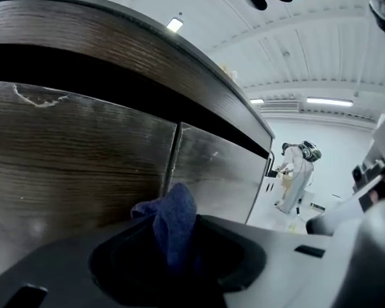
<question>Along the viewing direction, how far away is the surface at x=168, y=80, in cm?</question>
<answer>around 10.2 centimeters</answer>
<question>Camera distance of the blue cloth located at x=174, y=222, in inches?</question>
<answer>around 2.9 inches</answer>
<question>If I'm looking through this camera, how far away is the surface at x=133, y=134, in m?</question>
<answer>around 0.093 meters</answer>
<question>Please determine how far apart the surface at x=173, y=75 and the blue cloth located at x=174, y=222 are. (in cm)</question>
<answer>around 12.7 centimeters</answer>
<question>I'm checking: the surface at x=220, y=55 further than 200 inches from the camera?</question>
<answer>no</answer>
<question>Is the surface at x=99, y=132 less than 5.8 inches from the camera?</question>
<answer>yes</answer>
